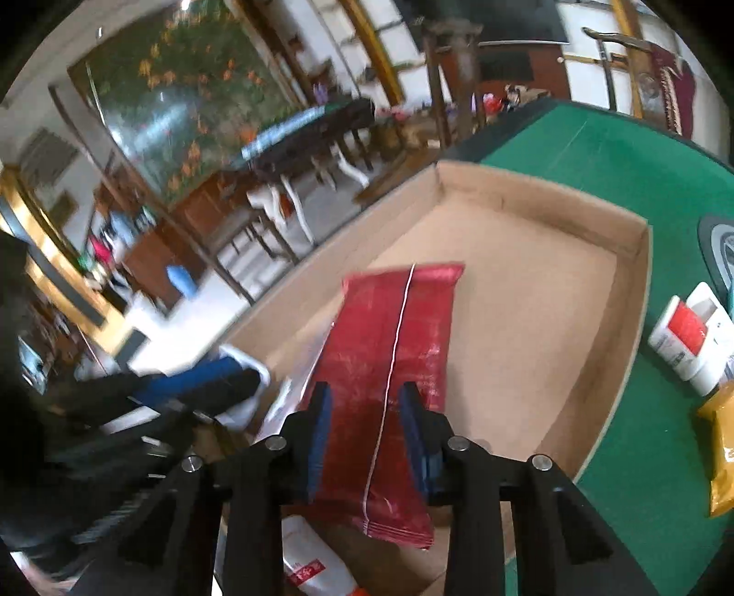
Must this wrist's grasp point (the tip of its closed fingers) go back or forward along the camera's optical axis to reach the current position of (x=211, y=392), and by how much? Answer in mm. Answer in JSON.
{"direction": "back", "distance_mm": 25}

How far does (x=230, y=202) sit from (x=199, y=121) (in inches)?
36.89

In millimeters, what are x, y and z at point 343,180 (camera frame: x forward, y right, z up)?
(2380, -180, 1252)

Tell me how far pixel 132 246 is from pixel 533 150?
2.72 m

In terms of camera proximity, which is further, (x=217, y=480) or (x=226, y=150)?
(x=226, y=150)

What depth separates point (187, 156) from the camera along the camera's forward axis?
1931mm

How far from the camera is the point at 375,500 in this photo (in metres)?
0.10

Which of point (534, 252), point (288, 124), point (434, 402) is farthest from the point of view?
point (288, 124)

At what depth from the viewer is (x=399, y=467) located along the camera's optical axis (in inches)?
4.17

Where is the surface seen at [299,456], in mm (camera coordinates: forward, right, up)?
(75, -19, -42)

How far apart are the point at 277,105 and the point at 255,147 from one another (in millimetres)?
1603

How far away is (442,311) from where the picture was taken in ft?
0.49

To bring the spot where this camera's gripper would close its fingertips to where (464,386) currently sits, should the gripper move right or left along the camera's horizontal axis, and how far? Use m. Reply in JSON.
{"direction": "right", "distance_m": 0.053}

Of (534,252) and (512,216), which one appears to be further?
(512,216)

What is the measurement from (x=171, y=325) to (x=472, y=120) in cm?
256.6

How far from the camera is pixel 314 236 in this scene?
74.93 inches

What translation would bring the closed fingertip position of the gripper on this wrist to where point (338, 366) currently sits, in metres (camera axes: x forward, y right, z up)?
(0.020, -0.015, 0.010)

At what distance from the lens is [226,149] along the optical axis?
7.095 ft

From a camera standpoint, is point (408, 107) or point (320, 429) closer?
point (320, 429)

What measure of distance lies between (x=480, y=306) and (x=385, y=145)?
2.44 m

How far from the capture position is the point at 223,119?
1.99 m

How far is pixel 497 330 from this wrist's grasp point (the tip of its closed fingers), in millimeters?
86

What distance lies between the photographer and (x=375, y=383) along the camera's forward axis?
0.14m

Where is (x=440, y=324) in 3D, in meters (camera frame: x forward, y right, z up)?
(0.146, 0.041, -0.004)

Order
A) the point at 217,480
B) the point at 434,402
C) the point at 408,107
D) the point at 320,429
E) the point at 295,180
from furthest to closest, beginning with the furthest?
the point at 408,107, the point at 295,180, the point at 434,402, the point at 320,429, the point at 217,480

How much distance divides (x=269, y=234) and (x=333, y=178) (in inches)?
30.74

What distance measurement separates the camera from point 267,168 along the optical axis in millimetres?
1228
